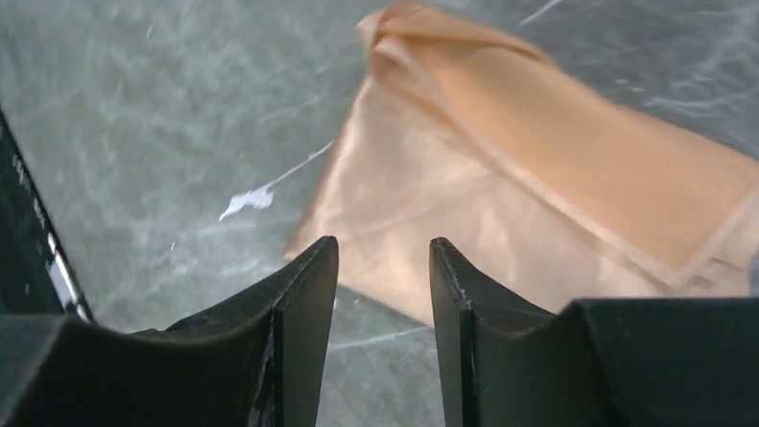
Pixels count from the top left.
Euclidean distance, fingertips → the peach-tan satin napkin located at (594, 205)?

158 millimetres

